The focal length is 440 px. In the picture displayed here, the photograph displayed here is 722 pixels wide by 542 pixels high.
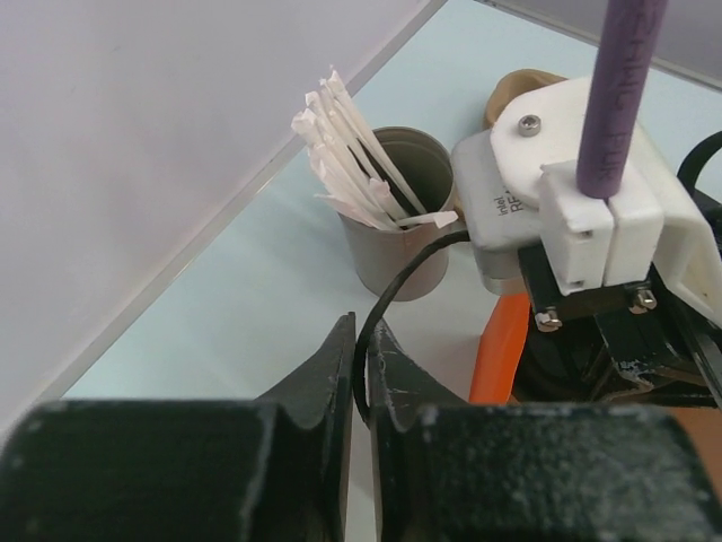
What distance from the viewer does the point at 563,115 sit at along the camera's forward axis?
10.8cm

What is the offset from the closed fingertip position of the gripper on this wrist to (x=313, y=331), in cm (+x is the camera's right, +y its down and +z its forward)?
(-5.5, 4.4, 33.3)

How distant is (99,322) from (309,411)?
533mm

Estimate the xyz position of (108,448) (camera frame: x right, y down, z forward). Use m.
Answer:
(-0.019, 0.013, 0.032)

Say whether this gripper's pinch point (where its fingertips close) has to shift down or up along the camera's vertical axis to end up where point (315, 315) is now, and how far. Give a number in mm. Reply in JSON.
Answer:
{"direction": "down", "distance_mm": 28}

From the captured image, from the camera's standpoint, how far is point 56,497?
0.098ft

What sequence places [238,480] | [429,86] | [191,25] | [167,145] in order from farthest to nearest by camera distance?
[429,86], [167,145], [191,25], [238,480]

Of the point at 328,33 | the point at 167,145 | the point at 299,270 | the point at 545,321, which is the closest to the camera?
the point at 545,321

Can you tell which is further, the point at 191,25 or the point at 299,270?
the point at 299,270

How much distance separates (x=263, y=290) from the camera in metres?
0.509

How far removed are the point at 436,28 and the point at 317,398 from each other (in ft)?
2.289

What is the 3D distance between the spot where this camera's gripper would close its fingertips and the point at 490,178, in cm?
6.6

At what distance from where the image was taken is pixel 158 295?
528mm

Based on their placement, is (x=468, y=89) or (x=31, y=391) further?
(x=468, y=89)

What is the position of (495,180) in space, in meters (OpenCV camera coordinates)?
(0.032, -0.023, 0.109)

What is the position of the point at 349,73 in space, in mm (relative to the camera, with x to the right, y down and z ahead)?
(-23, -287, 628)

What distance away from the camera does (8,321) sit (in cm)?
42.1

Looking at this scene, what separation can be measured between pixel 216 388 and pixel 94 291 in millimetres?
175

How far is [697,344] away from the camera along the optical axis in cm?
11.9

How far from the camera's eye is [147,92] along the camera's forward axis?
409 millimetres

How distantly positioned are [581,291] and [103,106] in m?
0.427

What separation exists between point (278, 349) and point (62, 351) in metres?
0.247

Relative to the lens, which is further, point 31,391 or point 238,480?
point 31,391

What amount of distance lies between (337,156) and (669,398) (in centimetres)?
27.1

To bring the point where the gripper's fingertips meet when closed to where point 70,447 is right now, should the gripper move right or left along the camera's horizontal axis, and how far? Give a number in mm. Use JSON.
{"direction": "left", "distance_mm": 20}

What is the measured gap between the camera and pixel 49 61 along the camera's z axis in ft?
1.101

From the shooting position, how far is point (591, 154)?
8.4 centimetres
